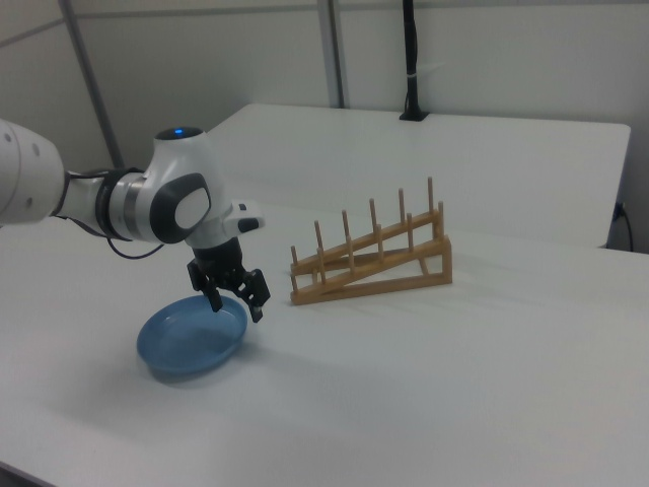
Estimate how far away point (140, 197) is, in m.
0.819
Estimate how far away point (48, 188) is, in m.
0.642
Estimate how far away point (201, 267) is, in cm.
98.4
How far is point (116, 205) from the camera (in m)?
0.835
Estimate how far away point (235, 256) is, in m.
0.985
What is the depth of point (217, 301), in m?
1.089
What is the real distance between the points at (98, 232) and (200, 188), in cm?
16.4
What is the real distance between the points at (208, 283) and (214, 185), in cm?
20.3
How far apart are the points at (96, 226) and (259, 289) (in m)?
0.269
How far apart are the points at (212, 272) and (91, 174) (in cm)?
23.4
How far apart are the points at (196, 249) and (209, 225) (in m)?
0.066
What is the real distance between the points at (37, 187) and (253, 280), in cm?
41.3
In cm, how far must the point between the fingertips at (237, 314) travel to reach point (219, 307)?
4.2
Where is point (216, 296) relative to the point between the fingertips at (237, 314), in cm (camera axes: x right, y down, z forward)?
-3.9, -2.9, 0.9
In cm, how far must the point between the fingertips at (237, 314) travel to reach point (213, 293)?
5.6
